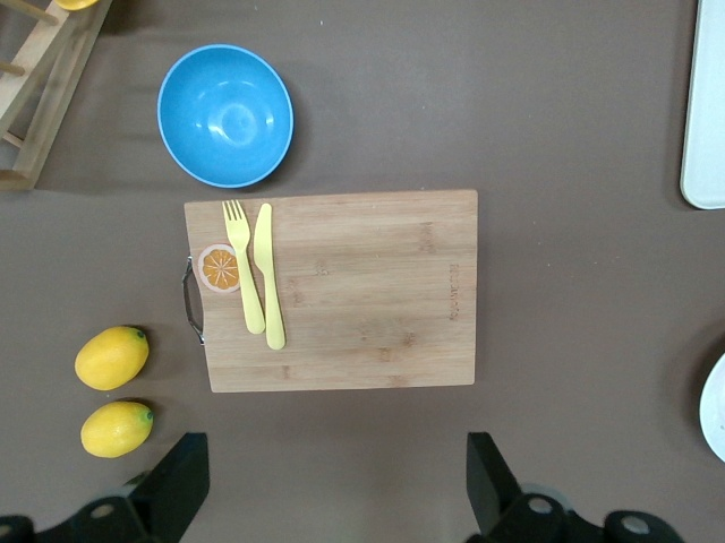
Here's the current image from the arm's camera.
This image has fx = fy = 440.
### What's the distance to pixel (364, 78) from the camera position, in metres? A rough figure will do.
0.47

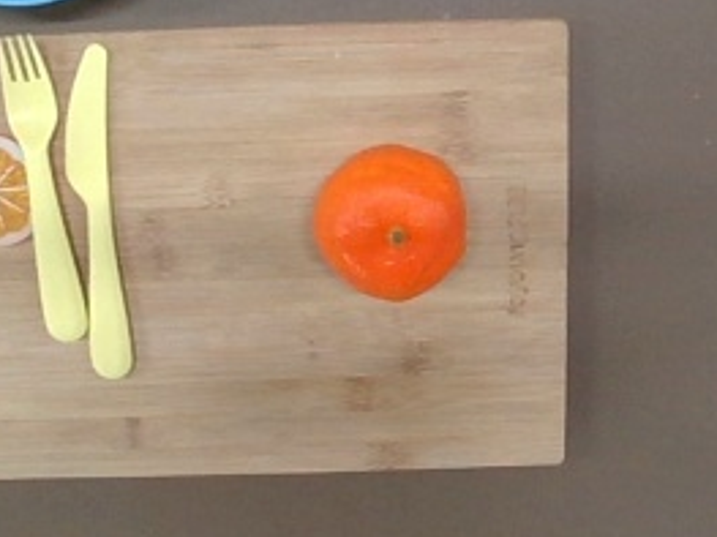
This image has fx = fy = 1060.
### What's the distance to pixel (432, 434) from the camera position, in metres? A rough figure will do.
0.57

